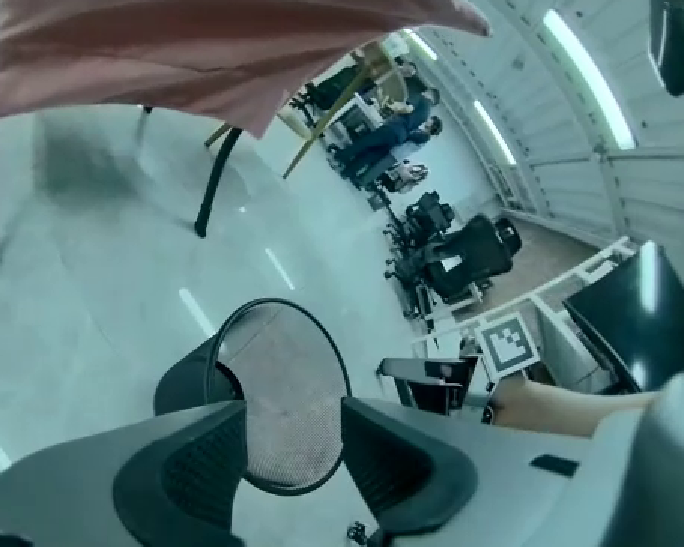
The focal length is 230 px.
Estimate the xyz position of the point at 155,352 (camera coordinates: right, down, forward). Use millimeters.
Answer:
(-336, 143, 312)

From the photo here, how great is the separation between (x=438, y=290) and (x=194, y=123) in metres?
2.051

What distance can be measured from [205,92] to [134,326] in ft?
1.373

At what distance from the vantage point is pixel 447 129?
14.942 feet

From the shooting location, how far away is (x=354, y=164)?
276.3 cm

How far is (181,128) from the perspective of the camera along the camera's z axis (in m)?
0.660

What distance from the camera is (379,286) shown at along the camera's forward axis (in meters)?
1.778

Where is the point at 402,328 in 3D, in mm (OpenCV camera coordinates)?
(491, 434, 1808)

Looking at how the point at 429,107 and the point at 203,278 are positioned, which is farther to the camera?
the point at 429,107

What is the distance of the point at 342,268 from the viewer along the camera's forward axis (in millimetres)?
1285

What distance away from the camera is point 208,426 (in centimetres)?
5.6

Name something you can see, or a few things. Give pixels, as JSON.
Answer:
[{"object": "desk monitor", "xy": [624, 320]}]

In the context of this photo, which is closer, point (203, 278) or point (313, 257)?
point (203, 278)

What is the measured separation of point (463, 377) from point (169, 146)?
95.5cm

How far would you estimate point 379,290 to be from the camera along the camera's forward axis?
1729 mm

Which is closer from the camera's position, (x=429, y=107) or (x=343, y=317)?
(x=343, y=317)

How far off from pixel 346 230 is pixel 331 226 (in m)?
0.281

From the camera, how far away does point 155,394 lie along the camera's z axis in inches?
10.72
